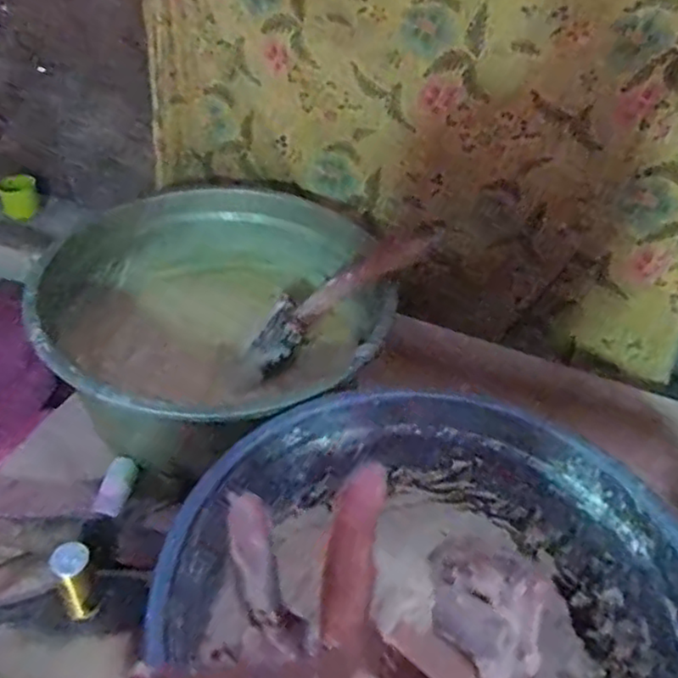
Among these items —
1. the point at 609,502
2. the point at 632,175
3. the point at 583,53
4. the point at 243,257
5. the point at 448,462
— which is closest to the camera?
the point at 609,502

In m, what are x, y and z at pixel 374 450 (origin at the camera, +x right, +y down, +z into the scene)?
(0.035, 0.110, 0.684)

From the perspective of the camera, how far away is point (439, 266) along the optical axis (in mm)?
1008

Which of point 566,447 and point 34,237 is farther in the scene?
point 34,237

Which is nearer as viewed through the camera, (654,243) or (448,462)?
(448,462)

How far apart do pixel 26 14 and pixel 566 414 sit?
1.168 metres

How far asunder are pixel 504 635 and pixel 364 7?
76.9 cm

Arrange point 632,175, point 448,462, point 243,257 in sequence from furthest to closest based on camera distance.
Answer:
point 243,257 > point 632,175 > point 448,462

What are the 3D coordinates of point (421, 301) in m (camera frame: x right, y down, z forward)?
(0.126, -0.059, 1.056)

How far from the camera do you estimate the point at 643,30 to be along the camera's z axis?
0.730 m

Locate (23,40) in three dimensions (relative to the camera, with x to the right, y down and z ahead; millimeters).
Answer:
(-609, -577, 1261)

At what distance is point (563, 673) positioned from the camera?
0.592m

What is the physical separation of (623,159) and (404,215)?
29.6 cm

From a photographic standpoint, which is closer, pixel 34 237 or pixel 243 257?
pixel 243 257

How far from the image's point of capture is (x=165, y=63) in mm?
1009

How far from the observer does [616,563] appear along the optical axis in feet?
2.014

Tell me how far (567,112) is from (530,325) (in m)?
0.314

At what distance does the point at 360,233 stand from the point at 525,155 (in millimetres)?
234

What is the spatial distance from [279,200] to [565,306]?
1.405 ft

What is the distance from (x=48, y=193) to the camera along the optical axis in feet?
4.730

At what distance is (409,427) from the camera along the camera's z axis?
0.674m

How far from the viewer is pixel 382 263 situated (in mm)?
799

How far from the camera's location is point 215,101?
3.326 feet
